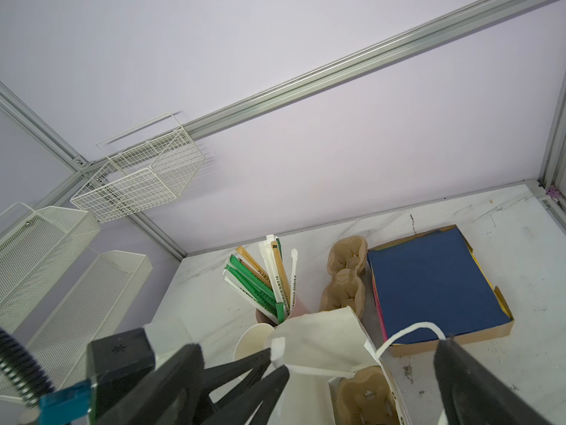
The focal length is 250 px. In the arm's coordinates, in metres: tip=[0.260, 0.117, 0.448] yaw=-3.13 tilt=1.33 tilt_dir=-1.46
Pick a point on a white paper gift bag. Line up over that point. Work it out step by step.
White paper gift bag: pixel (324, 343)
Going straight down, the gripper lands: below the image
Offset right in the image ≈ -0.078 m
Offset up in the image ≈ 0.097 m
Image right, in the arm's axes = (cos(yaw), sin(yaw)) = (cos(-3.13), sin(-3.13)) = (-1.000, -0.012)
Image up, in the arm's axes = (-sin(yaw), cos(yaw)) = (0.012, -1.000)
Move = offset right × image right + offset up × image up = -0.078 × (-1.000, -0.012) + 0.097 × (0.012, -1.000) = (0.079, -0.096) m
New position = tip + move = (0.260, 0.117) + (0.079, -0.096) = (0.339, 0.021) m
Distance to move = √(0.079² + (-0.096)²) = 0.124 m
Lined up before moving (within 0.02 m)? 0.124 ≥ 0.02, so no
